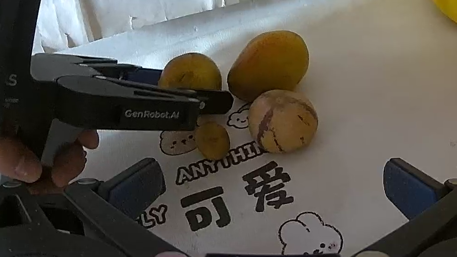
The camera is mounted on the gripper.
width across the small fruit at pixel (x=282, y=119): 2.0 inches.
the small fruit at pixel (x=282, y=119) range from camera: 9.3 inches.
